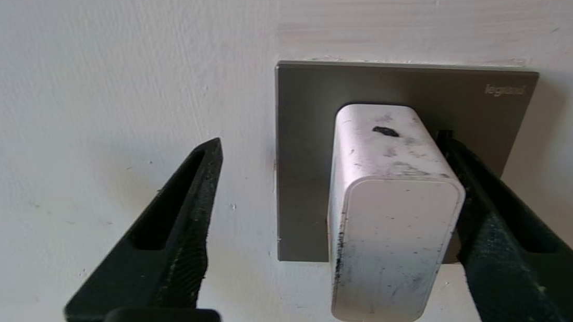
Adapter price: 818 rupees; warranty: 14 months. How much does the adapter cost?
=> The adapter costs 818 rupees.
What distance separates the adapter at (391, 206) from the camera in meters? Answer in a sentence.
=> The estimated depth of the adapter at (391, 206) from the camera is 0.085 m.
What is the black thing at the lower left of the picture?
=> A gripper finger
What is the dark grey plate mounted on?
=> A pale wall
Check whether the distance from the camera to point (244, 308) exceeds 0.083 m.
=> Yes
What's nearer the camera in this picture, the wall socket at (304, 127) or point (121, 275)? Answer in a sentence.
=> Of point (121, 275) and the wall socket at (304, 127), the one nearer the lens is point (121, 275).
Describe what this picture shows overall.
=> A white, rounded block that looks like a plug-in adapter sticks out from a dark grey plate on a pale wall. The block has scuffs and a dark mark on its top. Black gripper fingers reach in from the left and right sides.
